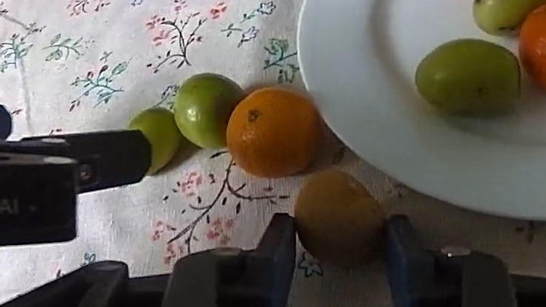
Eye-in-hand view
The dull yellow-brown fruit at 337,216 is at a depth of 13.9 cm.
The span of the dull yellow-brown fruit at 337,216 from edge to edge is 2.7 cm.
